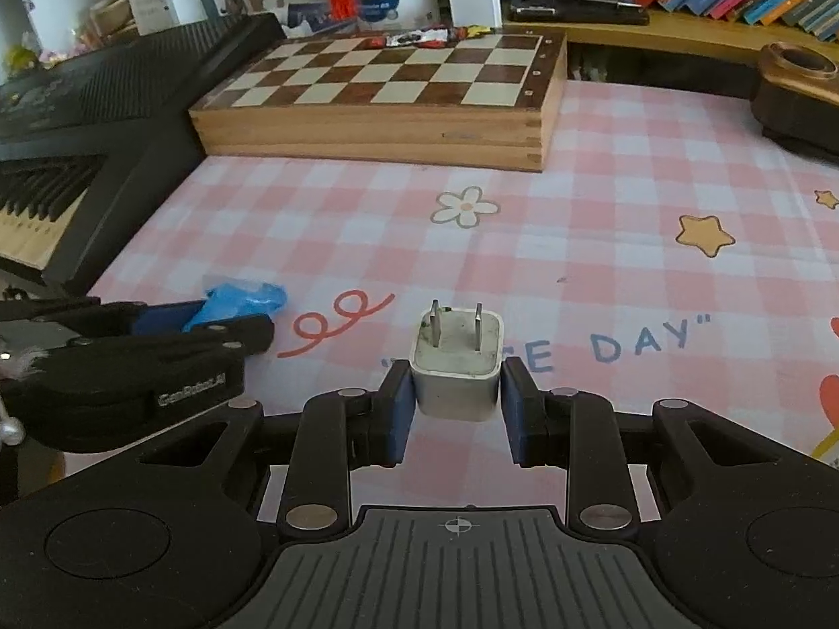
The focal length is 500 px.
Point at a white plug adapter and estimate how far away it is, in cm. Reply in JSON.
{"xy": [456, 366], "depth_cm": 12.5}
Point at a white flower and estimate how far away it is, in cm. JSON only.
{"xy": [463, 205], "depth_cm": 30.0}
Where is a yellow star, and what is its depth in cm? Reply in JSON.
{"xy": [704, 235], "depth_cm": 26.0}
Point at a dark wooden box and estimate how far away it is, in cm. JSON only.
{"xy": [835, 114], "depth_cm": 26.9}
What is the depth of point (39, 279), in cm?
29.9
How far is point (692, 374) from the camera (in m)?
0.200
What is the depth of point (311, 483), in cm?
6.3
